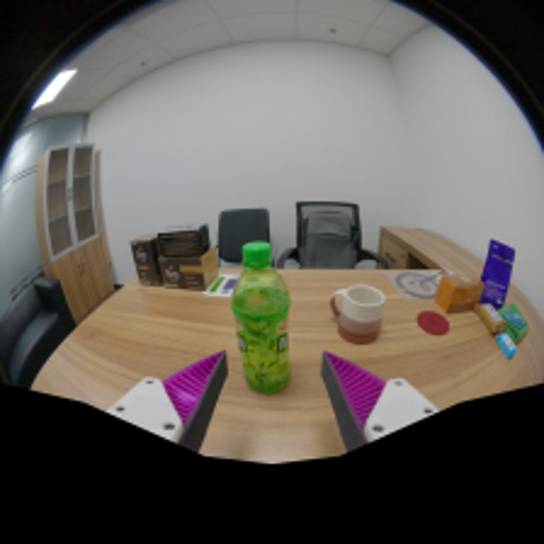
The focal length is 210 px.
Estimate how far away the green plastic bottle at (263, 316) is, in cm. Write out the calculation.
Physical span ≈ 5.6 cm
Edges: (234, 316), (287, 316)
Apparent span = 287 - 234 = 53 px
Distance = focal length × physical span / apparent span = 210 × 5.6 / 53 = 22.2 cm
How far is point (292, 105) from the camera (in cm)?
127.2
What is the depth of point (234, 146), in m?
1.45
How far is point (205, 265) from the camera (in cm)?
53.0
